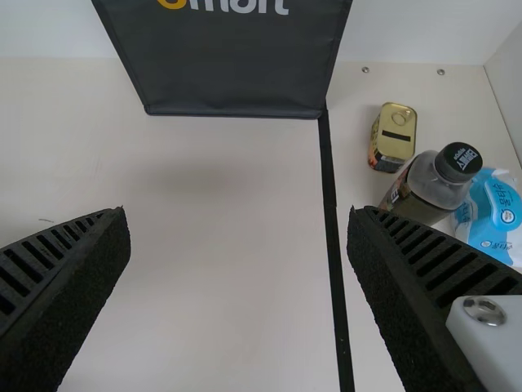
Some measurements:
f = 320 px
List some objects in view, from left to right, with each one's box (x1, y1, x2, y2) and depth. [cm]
black fabric bin: [93, 0, 352, 118], 43.2 cm
gold tin can: [369, 102, 418, 173], 47.2 cm
plastic bottle: [379, 142, 483, 225], 33.8 cm
blue wet wipes pack: [452, 168, 522, 267], 40.4 cm

